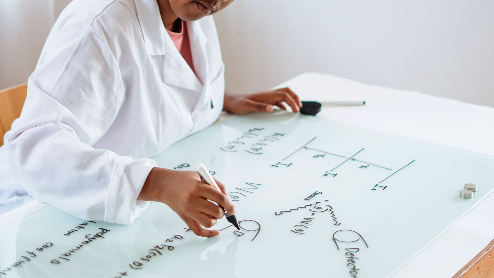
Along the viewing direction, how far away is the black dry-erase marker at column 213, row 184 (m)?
1.121 m
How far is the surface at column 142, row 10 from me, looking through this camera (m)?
1.340 m
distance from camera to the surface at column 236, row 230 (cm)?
113.9 cm
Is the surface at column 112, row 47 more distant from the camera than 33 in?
yes
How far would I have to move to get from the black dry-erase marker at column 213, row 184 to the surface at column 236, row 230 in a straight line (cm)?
8.9 cm
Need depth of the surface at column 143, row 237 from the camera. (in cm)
112.8 cm
